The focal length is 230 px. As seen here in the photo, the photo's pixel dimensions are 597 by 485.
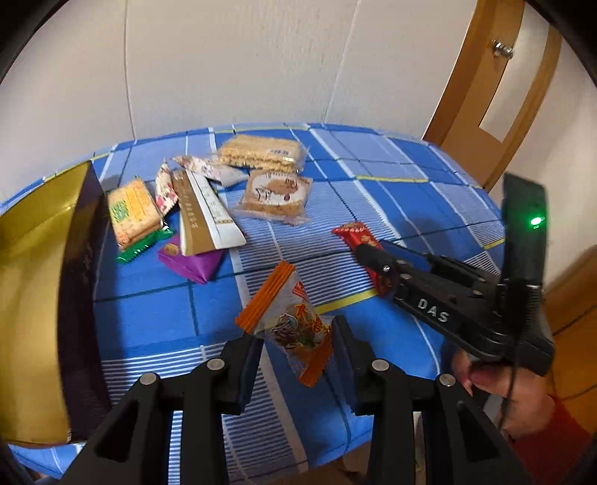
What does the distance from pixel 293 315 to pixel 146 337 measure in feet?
0.382

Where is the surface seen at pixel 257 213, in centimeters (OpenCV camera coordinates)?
(-3.6, -4.3, 20.7)

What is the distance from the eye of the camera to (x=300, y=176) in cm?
25.0

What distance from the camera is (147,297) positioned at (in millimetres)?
153

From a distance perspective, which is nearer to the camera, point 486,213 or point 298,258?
point 298,258

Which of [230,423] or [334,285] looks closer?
[230,423]

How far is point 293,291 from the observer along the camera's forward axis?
11.0cm

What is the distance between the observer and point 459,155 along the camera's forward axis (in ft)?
1.869

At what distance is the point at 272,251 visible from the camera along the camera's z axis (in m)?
0.200

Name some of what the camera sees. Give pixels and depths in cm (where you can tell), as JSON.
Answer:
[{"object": "blue checked tablecloth", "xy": [392, 194], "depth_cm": 28.8}, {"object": "yellow cracker pack", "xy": [131, 213], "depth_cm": 17.5}, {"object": "clear pack", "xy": [276, 196]}, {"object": "orange-edged snack packet", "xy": [289, 325], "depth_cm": 10.5}, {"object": "wooden door", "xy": [481, 86]}, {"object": "long white-and-gold sachet", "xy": [203, 216], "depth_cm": 16.1}]

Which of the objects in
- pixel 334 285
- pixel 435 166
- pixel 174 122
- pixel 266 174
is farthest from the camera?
pixel 435 166

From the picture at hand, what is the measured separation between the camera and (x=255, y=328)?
0.309 ft

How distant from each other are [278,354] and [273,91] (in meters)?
0.425

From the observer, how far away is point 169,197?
0.191 metres

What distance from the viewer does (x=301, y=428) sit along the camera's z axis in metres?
0.120

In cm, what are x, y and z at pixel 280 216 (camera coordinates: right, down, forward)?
(-1.5, -4.0, 21.0)

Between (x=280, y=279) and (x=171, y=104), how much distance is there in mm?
389

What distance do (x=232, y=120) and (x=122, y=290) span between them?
36.0cm
